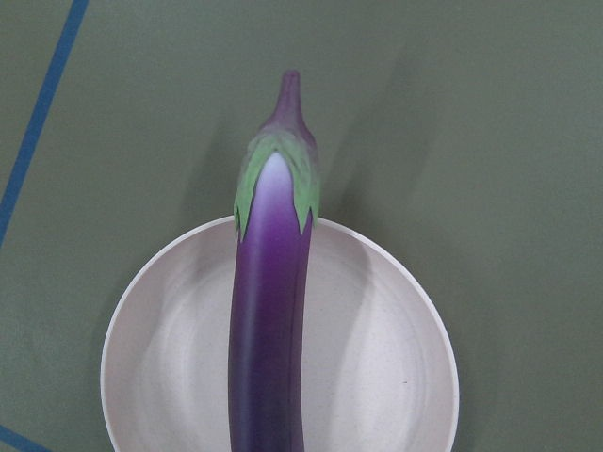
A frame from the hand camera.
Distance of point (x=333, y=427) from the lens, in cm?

It's about 26.2 centimetres away.

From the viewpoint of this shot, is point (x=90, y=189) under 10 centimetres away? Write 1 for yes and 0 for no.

0

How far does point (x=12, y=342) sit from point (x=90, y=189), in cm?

The distance is about 11.6 centimetres.

